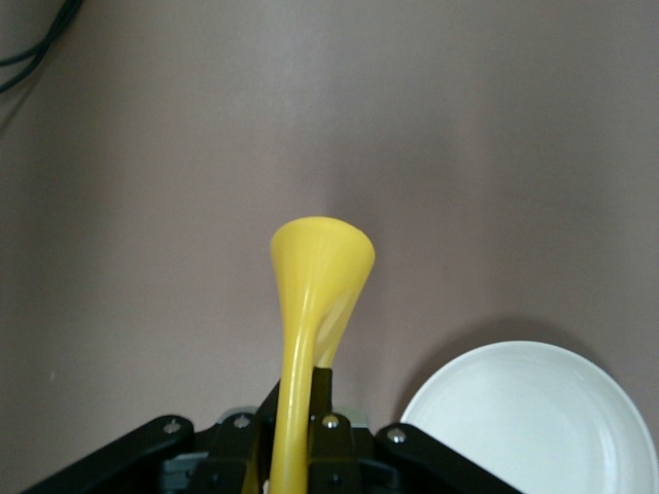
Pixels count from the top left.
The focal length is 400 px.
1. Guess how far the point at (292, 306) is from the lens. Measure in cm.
14 centimeters
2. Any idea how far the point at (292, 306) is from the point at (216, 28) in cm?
31 centimeters
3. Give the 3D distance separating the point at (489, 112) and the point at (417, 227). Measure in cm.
12 centimeters
